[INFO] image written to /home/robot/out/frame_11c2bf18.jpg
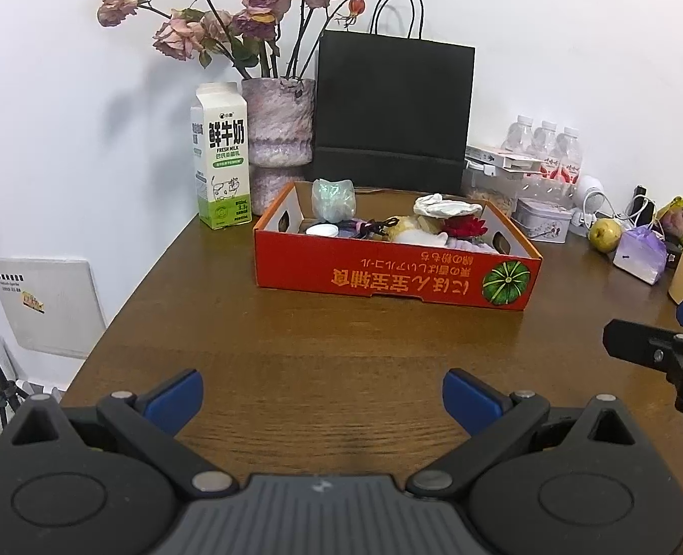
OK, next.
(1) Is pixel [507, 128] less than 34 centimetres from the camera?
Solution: Nope
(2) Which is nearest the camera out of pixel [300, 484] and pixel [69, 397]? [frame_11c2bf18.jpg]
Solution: Looks like pixel [300, 484].
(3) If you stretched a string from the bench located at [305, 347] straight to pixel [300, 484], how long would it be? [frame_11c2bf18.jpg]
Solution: They're about 28.1 centimetres apart.
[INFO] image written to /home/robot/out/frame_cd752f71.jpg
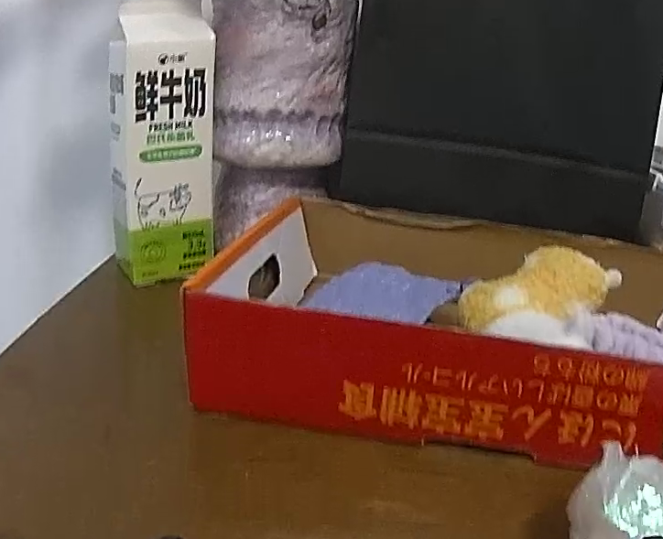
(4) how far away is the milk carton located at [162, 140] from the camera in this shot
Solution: About 51.3 centimetres from the camera.
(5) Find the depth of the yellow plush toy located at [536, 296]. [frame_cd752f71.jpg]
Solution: Roughly 39.9 centimetres from the viewpoint.
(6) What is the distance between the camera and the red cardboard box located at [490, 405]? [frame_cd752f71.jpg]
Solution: About 32.4 centimetres.
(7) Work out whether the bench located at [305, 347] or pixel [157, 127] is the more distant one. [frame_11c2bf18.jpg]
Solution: Pixel [157, 127] is the more distant one.
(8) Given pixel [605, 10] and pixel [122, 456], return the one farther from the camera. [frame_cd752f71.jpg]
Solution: Pixel [605, 10] is further away.
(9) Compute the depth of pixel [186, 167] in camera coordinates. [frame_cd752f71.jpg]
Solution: I'd estimate 53.1 centimetres.
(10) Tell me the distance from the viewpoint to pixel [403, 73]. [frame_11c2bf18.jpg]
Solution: Roughly 52.6 centimetres.
